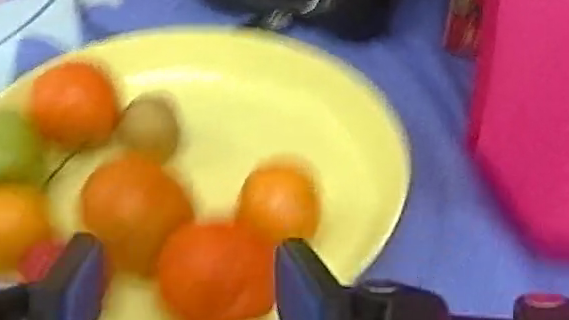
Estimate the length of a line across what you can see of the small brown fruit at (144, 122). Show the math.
Actual size ≈ 2.9 cm
Endpoints: (121, 114), (179, 136)
Apparent size = √((179 - 121)² + (136 - 114)²) = 62 px
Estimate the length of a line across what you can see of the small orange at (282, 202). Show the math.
Actual size ≈ 3.3 cm
Endpoints: (246, 178), (318, 225)
Apparent size = √((318 - 246)² + (225 - 178)²) = 86 px
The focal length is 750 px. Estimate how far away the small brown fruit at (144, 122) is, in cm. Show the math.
Depth = focal length × actual size / apparent size = 750 × 2.9 / 62 = 35.1 cm
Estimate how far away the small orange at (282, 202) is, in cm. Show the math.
Depth = focal length × actual size / apparent size = 750 × 3.3 / 86 = 28.8 cm
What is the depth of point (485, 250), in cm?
27.9
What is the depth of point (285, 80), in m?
0.378
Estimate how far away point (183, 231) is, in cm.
25.3
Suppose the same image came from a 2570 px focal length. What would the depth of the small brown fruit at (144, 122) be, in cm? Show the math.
Depth = focal length × actual size / apparent size = 2570 × 2.9 / 62 = 120.2 cm
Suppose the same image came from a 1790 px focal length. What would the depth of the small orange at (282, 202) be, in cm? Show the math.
Depth = focal length × actual size / apparent size = 1790 × 3.3 / 86 = 68.7 cm
